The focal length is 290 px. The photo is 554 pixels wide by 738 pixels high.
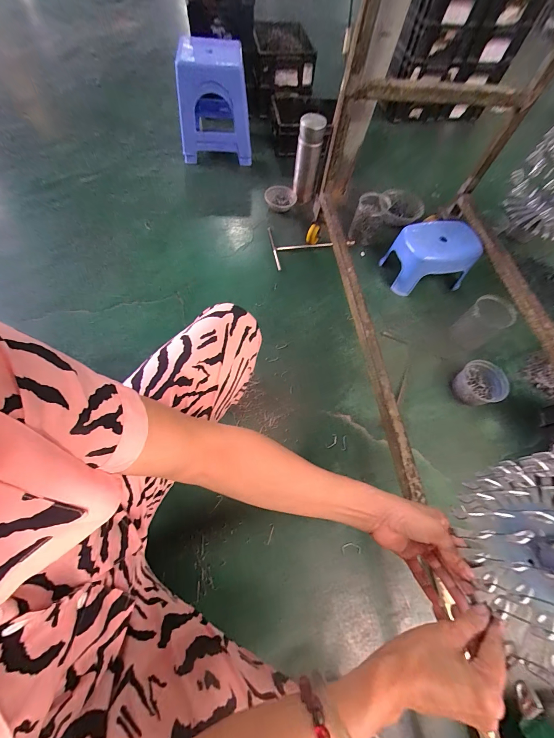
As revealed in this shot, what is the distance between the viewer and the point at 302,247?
1.004m

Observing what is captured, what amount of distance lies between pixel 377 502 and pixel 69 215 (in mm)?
1235

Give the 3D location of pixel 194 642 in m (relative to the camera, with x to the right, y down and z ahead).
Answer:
(-0.106, 0.350, 0.368)

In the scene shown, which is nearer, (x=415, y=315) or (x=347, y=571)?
(x=347, y=571)

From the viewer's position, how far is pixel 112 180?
3.672 ft

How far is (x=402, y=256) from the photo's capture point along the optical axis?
917 mm

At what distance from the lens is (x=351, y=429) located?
72.8cm

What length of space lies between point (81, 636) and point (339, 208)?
4.512 ft

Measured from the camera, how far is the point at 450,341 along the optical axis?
2.772 feet

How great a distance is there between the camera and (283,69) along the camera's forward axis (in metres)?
1.300

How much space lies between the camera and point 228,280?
0.928 metres

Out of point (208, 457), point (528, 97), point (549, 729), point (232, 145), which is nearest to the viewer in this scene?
point (208, 457)

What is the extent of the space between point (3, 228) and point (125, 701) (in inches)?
49.21

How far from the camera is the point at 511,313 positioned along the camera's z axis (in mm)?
758

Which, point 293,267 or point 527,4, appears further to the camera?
point 527,4

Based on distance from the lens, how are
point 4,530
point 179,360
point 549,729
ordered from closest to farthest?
point 4,530 < point 179,360 < point 549,729

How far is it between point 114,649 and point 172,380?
322mm

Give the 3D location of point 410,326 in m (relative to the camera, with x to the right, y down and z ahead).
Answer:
(0.410, -0.131, 0.882)

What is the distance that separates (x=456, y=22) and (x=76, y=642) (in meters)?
2.298

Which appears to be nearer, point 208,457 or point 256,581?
point 208,457

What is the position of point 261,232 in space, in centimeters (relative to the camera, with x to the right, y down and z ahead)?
(-5.4, -48.9, 102.6)

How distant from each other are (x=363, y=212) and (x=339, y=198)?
226 millimetres

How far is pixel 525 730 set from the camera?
502mm
